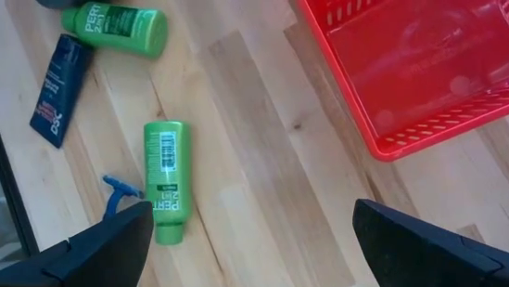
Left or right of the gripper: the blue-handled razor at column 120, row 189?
Easy: left.
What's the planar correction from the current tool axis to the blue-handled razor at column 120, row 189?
It's 108 mm left and 57 mm down in the gripper's frame.
